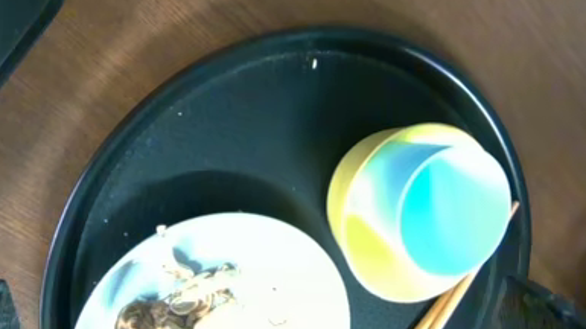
Moving the small black tray near (233,142) over to the light-blue cup near (439,200) requires a horizontal shift in the frame to the right.
Along the image's vertical axis, the light-blue cup near (439,200) is displaced from the yellow bowl near (385,271) in this direction: up.
In this picture, the yellow bowl near (385,271) is positioned, with respect to the small black tray near (233,142), to the right.
the on-screen vertical direction for getting the small black tray near (233,142) to the light-blue cup near (439,200) is down
